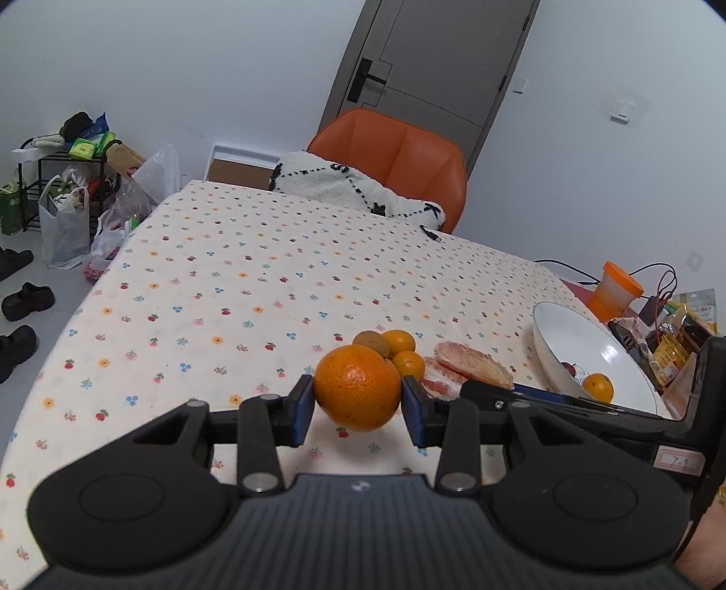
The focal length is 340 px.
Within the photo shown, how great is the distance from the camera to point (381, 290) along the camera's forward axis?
0.349 meters

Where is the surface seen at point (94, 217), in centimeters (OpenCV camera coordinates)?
(-129.1, -41.5, 122.1)

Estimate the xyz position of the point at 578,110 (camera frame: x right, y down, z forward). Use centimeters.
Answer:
(93.1, -82.7, 104.5)

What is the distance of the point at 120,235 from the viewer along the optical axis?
119.9 centimetres

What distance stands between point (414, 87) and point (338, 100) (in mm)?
399

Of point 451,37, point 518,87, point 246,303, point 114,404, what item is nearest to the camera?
point 114,404

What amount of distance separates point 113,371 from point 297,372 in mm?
124

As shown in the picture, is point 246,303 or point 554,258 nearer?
point 246,303

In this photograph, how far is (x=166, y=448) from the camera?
0.204 ft

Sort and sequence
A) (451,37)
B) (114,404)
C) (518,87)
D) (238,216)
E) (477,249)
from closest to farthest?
(114,404) → (238,216) → (477,249) → (451,37) → (518,87)

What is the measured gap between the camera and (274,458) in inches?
2.72

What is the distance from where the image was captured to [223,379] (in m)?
0.194

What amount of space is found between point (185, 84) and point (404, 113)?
1114mm

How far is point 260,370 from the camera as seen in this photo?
21.1 centimetres

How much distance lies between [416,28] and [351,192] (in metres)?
1.188

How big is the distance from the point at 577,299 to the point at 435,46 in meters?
1.493

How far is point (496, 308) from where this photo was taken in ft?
1.328

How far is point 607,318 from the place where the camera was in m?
0.531

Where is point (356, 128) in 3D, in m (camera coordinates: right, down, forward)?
(-0.012, -0.520, 0.910)

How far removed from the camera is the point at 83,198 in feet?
3.467

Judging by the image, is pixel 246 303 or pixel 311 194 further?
pixel 311 194

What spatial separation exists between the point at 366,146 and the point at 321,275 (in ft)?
2.437

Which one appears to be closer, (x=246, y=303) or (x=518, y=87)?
(x=246, y=303)
